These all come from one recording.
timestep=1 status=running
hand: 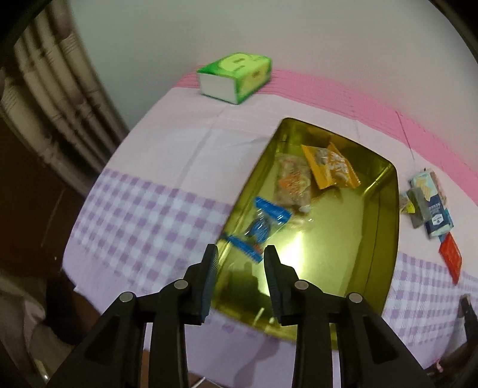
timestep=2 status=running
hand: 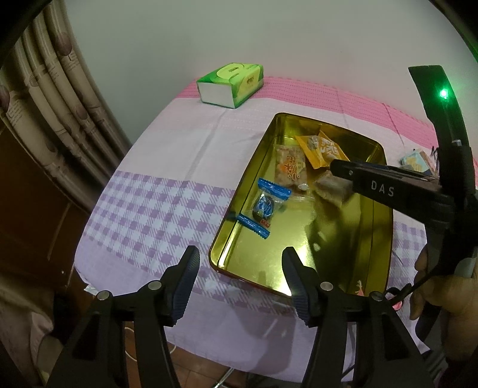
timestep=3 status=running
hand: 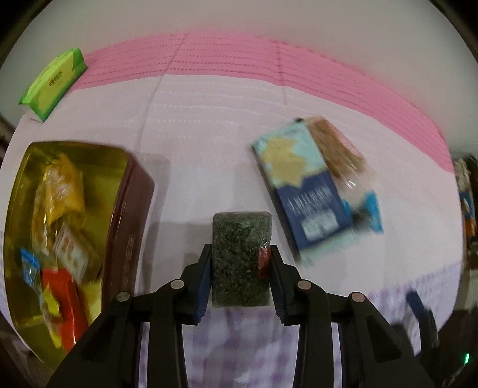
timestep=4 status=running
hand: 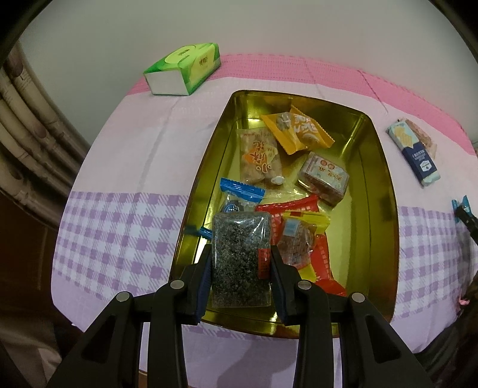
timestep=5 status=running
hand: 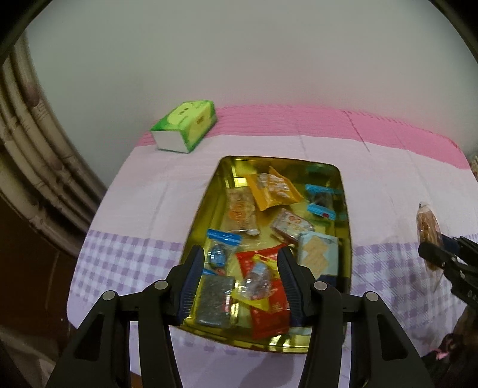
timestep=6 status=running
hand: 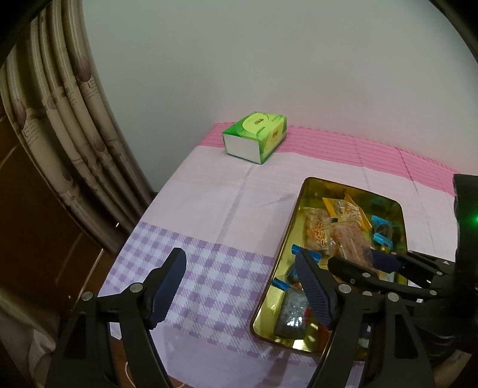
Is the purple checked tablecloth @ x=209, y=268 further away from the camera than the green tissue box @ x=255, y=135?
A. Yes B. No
B

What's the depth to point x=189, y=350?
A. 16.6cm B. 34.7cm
A

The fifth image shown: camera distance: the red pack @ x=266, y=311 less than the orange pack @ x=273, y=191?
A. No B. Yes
B

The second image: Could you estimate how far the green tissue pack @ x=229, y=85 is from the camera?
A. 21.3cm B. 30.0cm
B

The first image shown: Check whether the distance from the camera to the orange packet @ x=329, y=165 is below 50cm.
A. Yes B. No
A

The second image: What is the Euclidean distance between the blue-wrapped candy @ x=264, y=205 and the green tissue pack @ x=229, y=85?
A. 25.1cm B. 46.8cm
A

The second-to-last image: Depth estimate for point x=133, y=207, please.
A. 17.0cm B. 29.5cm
B

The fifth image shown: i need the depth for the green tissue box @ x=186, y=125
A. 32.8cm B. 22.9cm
A

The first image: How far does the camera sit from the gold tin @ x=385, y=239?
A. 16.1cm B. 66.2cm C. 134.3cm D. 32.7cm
A

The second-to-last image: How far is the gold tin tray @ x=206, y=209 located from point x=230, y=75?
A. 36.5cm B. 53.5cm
A

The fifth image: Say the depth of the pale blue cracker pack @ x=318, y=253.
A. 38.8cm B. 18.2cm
B

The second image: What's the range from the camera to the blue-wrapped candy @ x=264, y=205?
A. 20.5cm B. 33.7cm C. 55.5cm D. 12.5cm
A

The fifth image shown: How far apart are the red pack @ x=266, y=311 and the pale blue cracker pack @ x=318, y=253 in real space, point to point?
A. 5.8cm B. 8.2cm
B

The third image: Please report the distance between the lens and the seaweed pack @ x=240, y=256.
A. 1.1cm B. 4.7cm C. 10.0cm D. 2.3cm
C

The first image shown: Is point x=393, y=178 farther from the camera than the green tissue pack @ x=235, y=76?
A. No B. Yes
A

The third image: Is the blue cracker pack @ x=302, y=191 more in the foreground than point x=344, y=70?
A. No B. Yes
B

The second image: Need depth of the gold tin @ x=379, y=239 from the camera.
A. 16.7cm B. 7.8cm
A

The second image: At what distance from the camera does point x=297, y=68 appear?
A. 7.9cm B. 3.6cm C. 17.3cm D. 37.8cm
D

